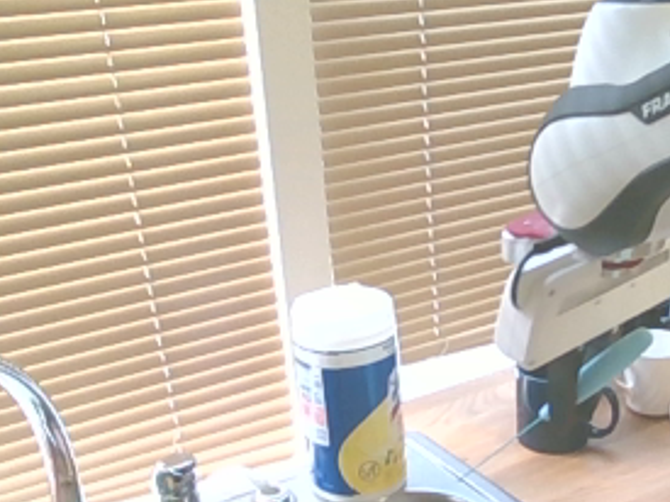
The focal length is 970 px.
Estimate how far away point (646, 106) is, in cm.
50.9
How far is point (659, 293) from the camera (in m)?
0.80
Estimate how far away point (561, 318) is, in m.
0.71
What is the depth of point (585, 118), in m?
0.54
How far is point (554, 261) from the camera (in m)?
0.70
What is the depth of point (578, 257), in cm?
70.5
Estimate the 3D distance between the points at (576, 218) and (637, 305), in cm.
23.7
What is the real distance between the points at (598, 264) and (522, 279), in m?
0.07
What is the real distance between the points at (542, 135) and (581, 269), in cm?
15.1
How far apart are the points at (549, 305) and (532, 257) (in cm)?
3.9
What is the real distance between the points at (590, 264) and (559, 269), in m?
0.03
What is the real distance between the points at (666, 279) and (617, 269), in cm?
9.4
